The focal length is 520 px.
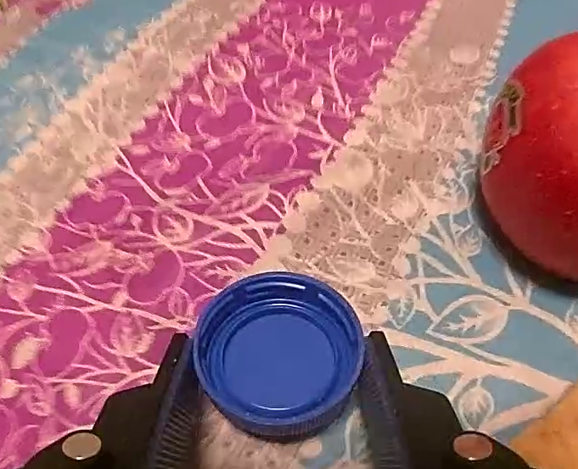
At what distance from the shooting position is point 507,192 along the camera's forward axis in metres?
0.143

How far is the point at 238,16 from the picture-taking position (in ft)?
0.768

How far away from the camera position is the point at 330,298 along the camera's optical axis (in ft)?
0.427

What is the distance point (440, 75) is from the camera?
0.204 meters

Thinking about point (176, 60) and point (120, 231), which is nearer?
point (120, 231)

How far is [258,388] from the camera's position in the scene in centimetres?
12.4

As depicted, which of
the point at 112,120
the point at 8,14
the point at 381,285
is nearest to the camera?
the point at 381,285

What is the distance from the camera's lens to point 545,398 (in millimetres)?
131

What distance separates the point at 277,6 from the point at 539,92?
14.8cm

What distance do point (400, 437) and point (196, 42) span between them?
194 millimetres

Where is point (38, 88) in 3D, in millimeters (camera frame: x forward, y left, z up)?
(217, 117, 67)

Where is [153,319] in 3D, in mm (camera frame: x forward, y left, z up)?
(150, 40, -25)

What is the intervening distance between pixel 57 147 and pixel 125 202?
0.047 meters

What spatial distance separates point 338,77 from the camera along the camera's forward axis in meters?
0.206

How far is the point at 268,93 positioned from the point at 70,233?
3.68 inches

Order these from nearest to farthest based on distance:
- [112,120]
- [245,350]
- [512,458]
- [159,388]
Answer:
[512,458]
[159,388]
[245,350]
[112,120]

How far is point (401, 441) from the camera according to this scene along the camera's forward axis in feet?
0.287

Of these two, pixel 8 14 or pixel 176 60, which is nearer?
pixel 176 60

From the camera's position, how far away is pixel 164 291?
0.155m

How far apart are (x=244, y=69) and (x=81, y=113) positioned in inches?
2.84

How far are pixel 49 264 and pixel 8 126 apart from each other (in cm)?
8.3

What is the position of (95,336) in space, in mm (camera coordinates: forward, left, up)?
(148, 58, -31)

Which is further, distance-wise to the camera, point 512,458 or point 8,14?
point 8,14
